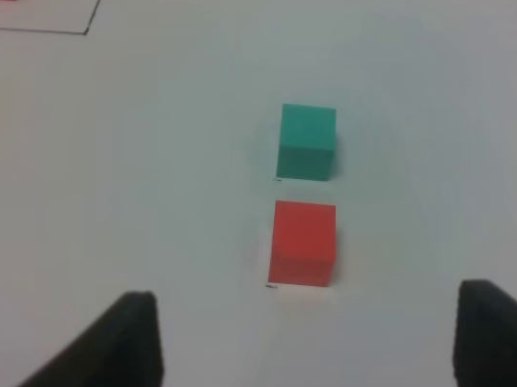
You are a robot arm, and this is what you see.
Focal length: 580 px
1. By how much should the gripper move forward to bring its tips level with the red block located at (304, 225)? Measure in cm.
23.2 cm
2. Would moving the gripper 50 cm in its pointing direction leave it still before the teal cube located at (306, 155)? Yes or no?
no
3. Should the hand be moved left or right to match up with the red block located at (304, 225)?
right
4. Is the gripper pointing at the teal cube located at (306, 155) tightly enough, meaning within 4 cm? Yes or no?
no
